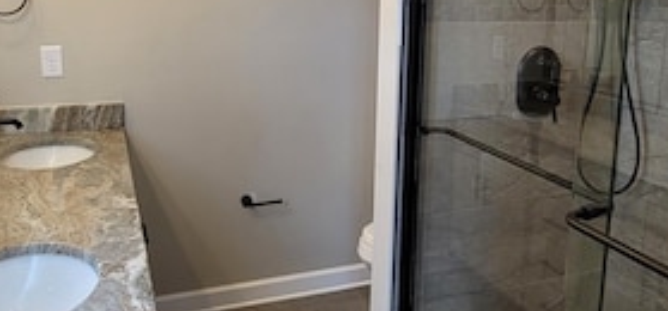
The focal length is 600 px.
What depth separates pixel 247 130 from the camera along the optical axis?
109 inches

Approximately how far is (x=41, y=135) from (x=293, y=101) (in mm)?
1070

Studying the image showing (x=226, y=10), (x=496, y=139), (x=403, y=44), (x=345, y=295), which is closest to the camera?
(x=403, y=44)

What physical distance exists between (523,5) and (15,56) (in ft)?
6.42

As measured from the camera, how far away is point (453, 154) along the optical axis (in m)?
2.09

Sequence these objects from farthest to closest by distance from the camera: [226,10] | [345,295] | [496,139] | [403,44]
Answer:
[345,295], [226,10], [496,139], [403,44]

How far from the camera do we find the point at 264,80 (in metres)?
2.72

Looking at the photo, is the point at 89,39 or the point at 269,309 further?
the point at 269,309

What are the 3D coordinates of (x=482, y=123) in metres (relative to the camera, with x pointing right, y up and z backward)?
(0.53, 0.12, -2.15)

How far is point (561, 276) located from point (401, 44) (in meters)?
1.03

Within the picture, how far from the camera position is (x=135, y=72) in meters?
2.53

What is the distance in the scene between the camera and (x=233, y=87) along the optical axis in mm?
2680

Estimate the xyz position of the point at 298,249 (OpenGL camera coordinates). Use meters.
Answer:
(-0.17, -0.44, -3.01)

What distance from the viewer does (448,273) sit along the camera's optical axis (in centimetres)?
219

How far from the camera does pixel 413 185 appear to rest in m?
1.96

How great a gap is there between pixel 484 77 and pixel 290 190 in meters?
1.18

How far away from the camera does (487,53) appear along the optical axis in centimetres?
208

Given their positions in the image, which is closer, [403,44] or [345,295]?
[403,44]

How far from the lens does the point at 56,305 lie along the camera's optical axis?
1501mm

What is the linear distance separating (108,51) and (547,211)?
183 cm

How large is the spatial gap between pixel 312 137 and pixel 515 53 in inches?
43.9

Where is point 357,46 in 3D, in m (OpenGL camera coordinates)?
(0.11, 0.53, -2.82)
